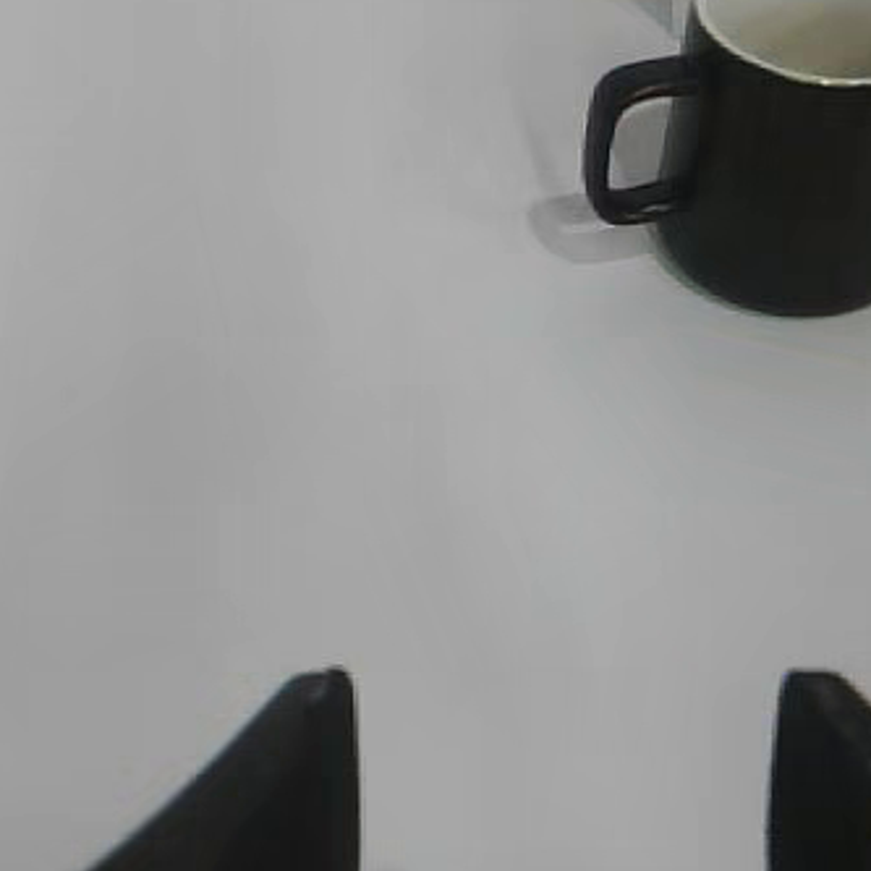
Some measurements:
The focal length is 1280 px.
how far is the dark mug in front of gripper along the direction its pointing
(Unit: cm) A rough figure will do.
Around 27 centimeters.
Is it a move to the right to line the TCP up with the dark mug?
Yes.
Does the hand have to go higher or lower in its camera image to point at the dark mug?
Up.
